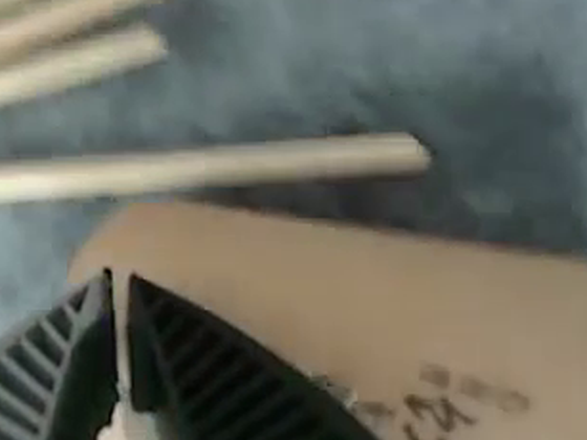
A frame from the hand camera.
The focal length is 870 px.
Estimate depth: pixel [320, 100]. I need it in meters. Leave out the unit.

0.160

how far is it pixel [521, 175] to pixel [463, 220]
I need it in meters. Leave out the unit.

0.013

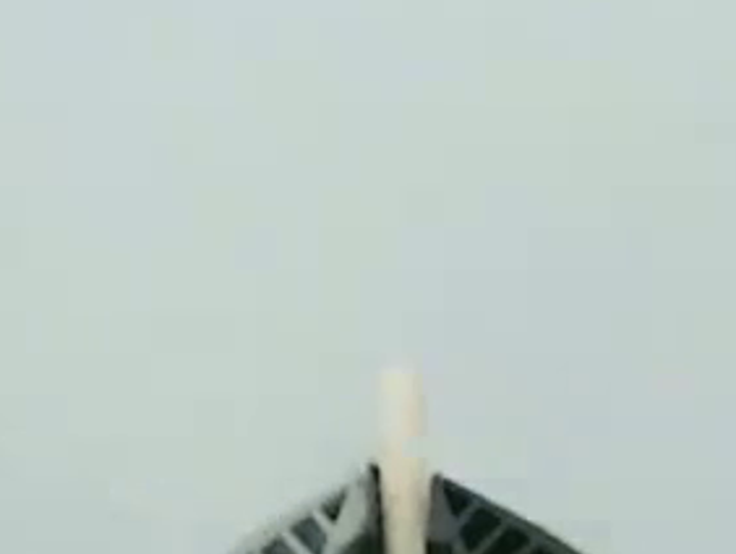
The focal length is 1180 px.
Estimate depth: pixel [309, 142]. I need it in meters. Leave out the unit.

0.382

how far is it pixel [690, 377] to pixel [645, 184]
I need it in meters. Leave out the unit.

0.068

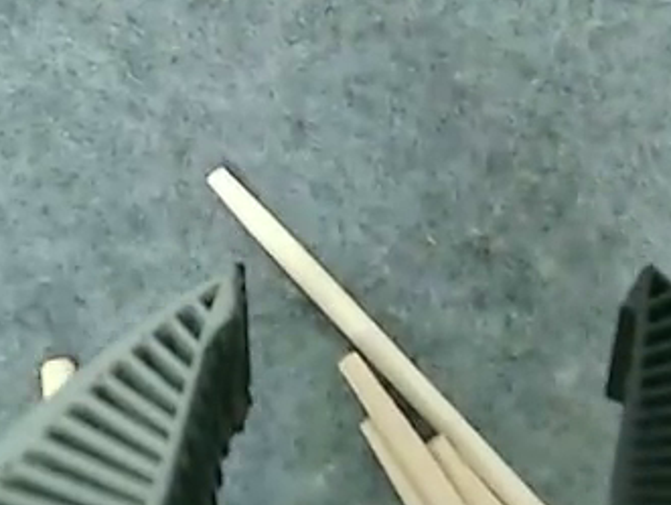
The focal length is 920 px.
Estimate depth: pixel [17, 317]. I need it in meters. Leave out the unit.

0.162

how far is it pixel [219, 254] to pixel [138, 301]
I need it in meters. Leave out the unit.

0.017

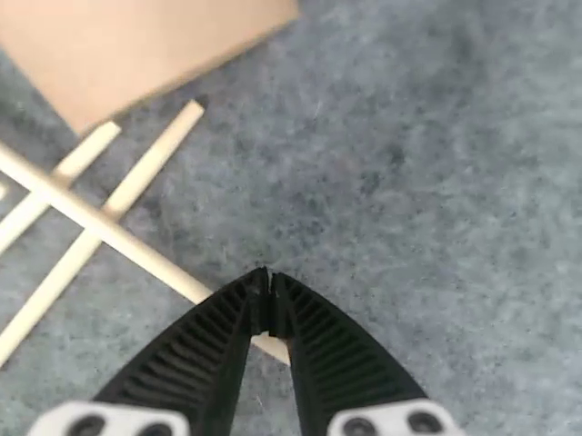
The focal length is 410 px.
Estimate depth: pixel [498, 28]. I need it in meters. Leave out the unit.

0.118

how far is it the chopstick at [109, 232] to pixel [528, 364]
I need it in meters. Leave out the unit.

0.145

